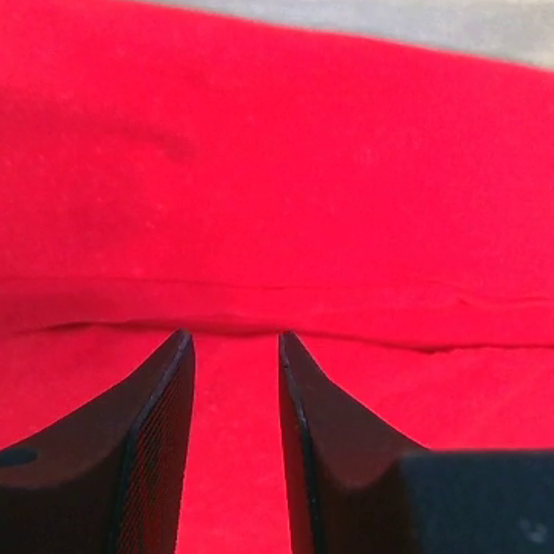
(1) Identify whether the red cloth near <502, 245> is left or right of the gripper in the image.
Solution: Right.
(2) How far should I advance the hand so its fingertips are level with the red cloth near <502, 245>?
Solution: 8.8cm.
